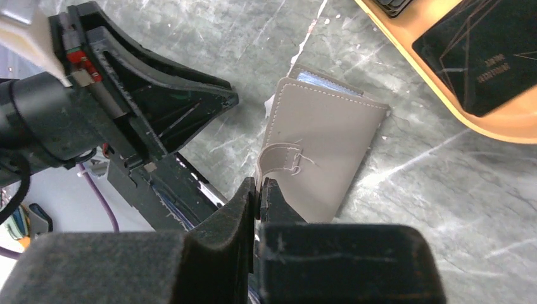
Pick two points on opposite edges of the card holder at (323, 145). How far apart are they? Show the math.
Real size ~ 7.5 cm
Opposite edges: (268, 120), (357, 168)
Apparent size = sqrt((357 - 268)**2 + (168 - 120)**2) = 101 px
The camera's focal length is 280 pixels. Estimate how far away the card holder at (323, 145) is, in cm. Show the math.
Depth = focal length * real size / apparent size = 280 * 7.5 / 101 = 20.8 cm
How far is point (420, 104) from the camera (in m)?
0.183
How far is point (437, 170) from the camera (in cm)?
18.5
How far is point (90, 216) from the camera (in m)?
0.464
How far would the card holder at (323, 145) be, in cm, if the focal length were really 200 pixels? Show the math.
Depth = focal length * real size / apparent size = 200 * 7.5 / 101 = 14.9 cm
